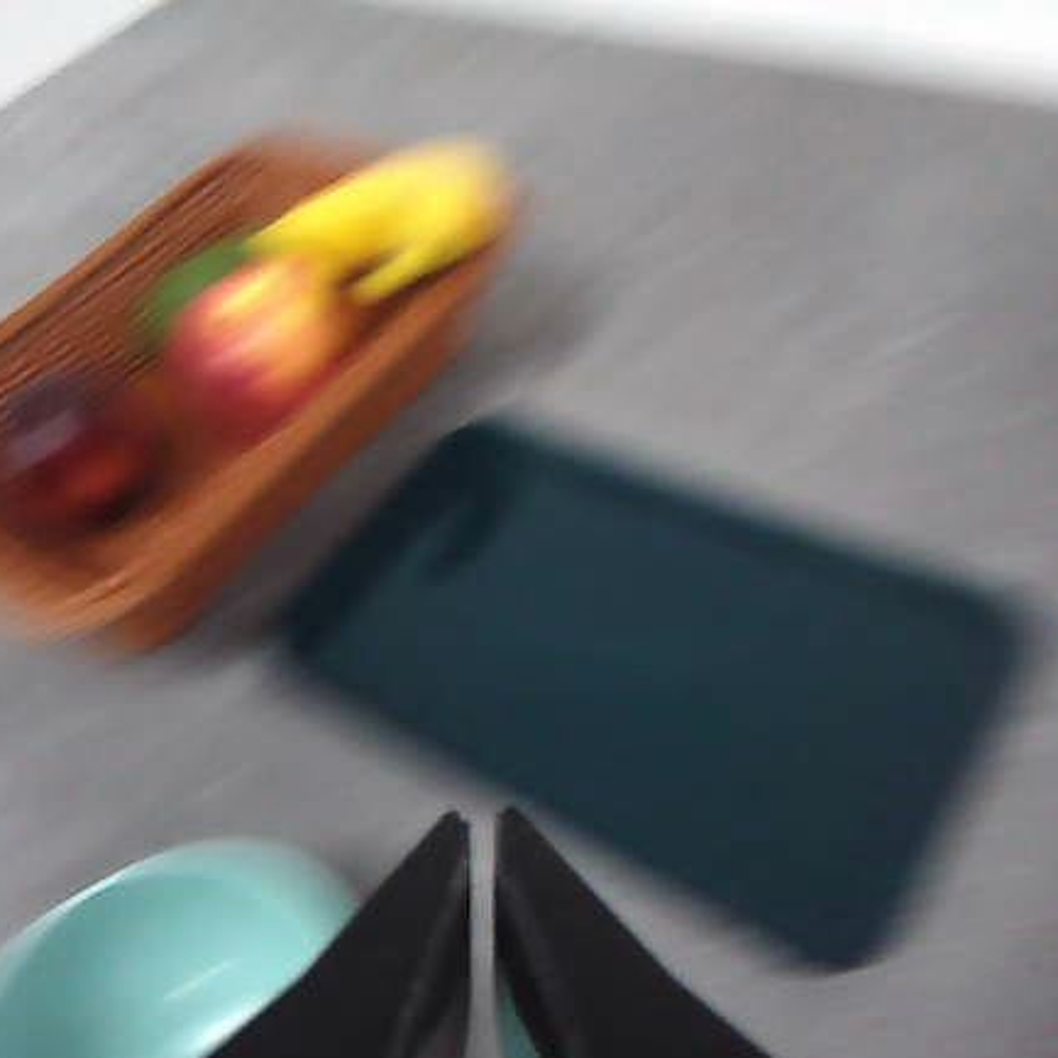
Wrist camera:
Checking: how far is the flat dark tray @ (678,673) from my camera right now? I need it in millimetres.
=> 417 millimetres
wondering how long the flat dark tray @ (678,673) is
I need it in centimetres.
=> 26.3 centimetres
